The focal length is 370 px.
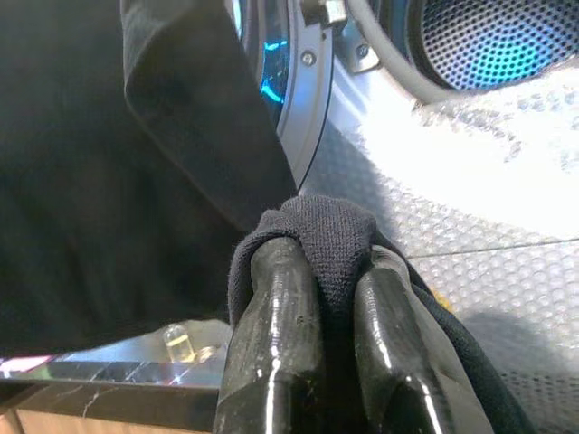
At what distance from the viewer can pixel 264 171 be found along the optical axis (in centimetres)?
19.8

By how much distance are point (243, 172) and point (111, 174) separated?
2.88 inches

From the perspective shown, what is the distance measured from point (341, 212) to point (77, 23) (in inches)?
7.33

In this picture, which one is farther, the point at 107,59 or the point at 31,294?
the point at 31,294

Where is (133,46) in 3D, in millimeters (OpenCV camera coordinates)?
(-75, -81, 172)

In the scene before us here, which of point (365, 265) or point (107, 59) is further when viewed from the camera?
point (107, 59)

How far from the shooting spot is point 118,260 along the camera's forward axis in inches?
8.93

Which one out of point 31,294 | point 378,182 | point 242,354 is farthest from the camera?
point 378,182

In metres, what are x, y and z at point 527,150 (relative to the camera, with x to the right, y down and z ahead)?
(0.160, -0.046, 0.246)

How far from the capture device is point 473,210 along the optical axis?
0.27 m

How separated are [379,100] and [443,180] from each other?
8.3 cm

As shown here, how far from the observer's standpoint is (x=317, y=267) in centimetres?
7.6

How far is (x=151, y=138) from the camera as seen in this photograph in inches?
7.59

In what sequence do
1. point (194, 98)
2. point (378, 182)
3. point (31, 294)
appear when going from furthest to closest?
point (378, 182)
point (31, 294)
point (194, 98)

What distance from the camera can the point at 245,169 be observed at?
196 millimetres

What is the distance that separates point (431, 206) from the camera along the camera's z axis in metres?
0.28

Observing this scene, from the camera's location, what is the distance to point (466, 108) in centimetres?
26.6

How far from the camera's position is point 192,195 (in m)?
0.20

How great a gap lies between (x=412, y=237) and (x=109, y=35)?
242 millimetres

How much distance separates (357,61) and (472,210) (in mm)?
151

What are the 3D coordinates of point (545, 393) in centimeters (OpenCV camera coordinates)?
(19.5, 13.5, 28.0)

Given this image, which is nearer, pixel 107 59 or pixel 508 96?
pixel 107 59
